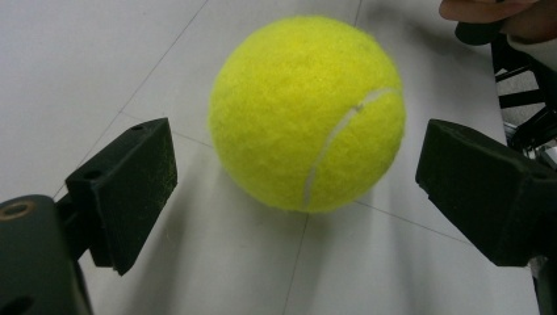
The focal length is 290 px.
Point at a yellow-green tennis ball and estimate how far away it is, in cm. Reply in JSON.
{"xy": [306, 112], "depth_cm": 7.2}
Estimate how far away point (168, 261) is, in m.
0.101
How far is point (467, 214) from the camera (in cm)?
7.9
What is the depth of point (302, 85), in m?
0.072
